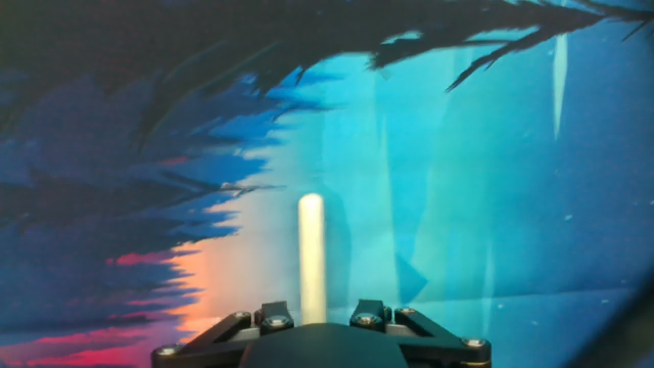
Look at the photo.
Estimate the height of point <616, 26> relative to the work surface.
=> Approximately 0.0 cm
